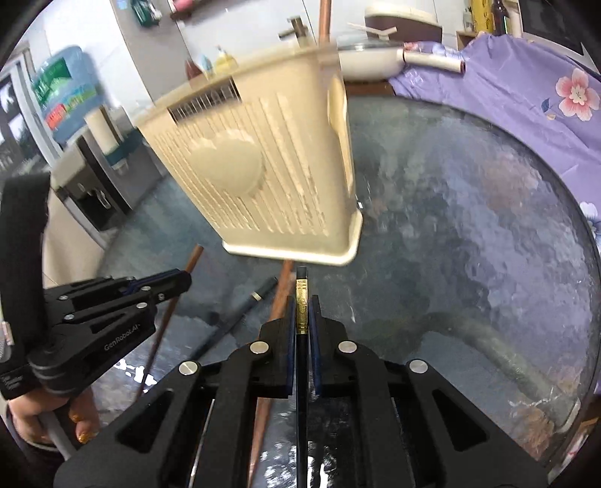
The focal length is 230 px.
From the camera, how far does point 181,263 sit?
0.789ft

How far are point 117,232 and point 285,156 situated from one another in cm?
44.0

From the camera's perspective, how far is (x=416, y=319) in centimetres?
14.0

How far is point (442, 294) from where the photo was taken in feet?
0.473

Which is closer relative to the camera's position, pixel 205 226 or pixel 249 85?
pixel 249 85

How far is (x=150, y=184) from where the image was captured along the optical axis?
817 millimetres

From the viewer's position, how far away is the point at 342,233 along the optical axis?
165 mm

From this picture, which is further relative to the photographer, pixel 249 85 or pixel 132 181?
pixel 132 181

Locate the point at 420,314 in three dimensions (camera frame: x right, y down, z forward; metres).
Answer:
(0.084, 0.051, 0.141)

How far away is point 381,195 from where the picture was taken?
0.226 metres

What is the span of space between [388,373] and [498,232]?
0.188 metres

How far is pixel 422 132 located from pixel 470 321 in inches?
11.61

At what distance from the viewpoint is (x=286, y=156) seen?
118mm

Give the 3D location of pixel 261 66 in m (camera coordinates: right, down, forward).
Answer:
(-0.017, -0.076, 0.078)

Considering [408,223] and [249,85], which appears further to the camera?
[408,223]

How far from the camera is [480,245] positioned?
15.6 cm

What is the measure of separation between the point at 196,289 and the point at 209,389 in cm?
16.5
